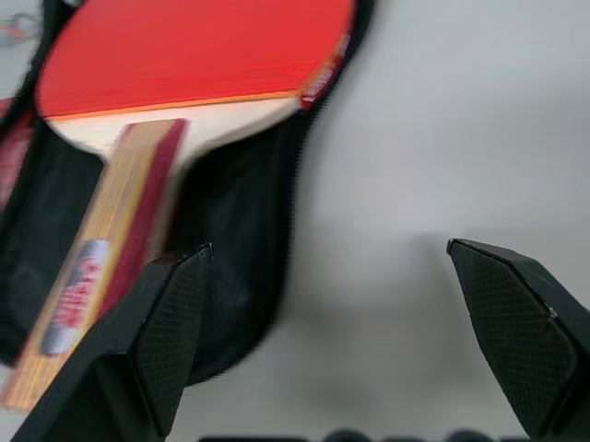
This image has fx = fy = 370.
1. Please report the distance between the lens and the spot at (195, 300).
The spot at (195, 300) sits about 9cm away.
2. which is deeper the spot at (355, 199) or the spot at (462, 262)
The spot at (355, 199) is the farther one.
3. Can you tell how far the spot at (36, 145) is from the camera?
The spot at (36, 145) sits about 16cm away.
